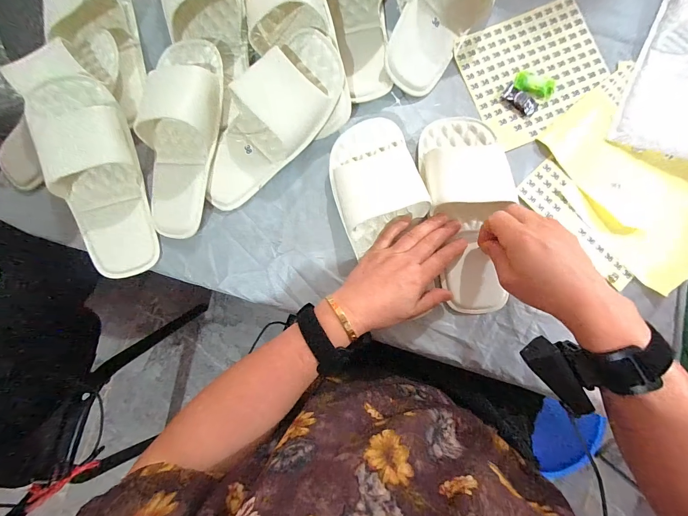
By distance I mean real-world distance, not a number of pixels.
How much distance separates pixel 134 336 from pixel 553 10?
139.7cm

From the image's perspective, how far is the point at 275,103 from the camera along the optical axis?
342 millimetres

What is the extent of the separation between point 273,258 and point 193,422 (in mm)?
190

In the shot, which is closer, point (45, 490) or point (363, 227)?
point (363, 227)

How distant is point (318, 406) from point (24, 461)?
664mm

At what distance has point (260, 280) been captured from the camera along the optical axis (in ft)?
1.28

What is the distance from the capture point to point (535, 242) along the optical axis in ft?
0.92

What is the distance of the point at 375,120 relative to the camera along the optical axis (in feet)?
1.21

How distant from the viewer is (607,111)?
0.38 m

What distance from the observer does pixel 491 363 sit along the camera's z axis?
14.41 inches

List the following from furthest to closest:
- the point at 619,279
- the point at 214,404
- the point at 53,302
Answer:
the point at 53,302, the point at 619,279, the point at 214,404

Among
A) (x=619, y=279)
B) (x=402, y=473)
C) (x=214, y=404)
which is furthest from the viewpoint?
(x=619, y=279)

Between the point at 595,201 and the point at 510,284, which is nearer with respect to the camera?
the point at 510,284

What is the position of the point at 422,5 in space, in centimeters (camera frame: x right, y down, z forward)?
(9.2, -29.8, 36.1)

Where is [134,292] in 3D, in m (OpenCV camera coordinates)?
(-0.738, 0.121, 1.076)

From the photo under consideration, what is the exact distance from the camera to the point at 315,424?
0.896 ft

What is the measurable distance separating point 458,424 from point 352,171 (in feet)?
0.98

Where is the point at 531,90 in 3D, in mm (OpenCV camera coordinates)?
(235, -209, 383)

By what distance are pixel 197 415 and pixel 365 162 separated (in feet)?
1.04

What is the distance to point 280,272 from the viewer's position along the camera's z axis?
1.267ft

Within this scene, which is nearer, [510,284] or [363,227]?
[510,284]

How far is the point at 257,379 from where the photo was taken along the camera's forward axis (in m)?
0.29

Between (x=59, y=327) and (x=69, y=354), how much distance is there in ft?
0.26
